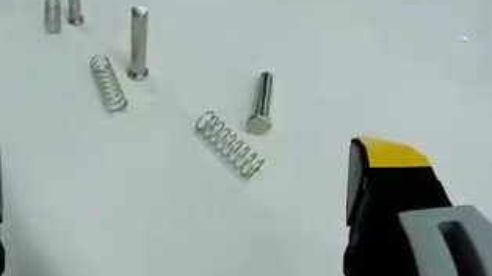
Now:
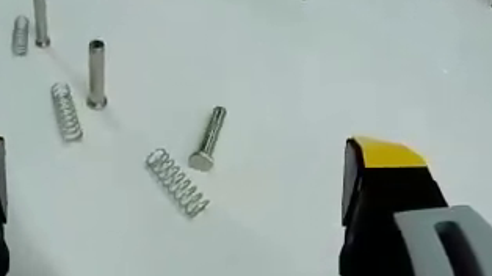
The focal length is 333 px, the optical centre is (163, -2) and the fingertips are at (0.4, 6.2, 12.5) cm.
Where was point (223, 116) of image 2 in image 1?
[270, 80]
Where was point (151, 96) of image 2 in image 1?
[193, 65]
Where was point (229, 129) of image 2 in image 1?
[275, 93]
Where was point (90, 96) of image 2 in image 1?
[131, 67]
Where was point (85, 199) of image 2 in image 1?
[135, 168]
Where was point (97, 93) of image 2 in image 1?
[139, 63]
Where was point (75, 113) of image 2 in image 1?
[118, 84]
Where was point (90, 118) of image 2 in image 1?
[132, 88]
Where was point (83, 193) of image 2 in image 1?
[132, 162]
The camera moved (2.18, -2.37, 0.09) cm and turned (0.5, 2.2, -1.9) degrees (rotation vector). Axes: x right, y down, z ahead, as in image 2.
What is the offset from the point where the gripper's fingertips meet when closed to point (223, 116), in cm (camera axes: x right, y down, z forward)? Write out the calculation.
In image 1: (270, 80)
Lens distortion: small
Without the rotation = (270, 80) rotated by (-0.5, -2.2, 1.9) degrees = (253, 85)
Shift in y = 85 - 116 = -31 px
Pixels from centre = 85 - (-2) = 87 px
Depth = (focal length · move down - pixels from centre · move ahead) / shift = (333 · (-2.37) - 87 · 0.09) / (-31) = (-789.21 - 7.83) / (-31) = -797.04 / (-31) = 25.7 cm
Right of the camera ≈ 4.9 cm
Down from the camera ≈ 9.6 cm
Offset = (right, down, depth) - fingertips = (4.9, 9.6, 25.7) - (0.4, 6.2, 12.5) = (4.5, 3.4, 13.2) cm
Between the fingers? no
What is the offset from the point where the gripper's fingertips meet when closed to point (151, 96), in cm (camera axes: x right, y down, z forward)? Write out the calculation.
In image 1: (193, 65)
Lens distortion: too large to triangulate
Depth by eye ≈ 27.1 cm
Right of the camera ≈ -1.0 cm
Down from the camera ≈ 8.2 cm
Offset = (right, down, depth) - fingertips = (-1.0, 8.2, 27.1) - (0.4, 6.2, 12.5) = (-1.4, 2.0, 14.6) cm
Between the fingers? no
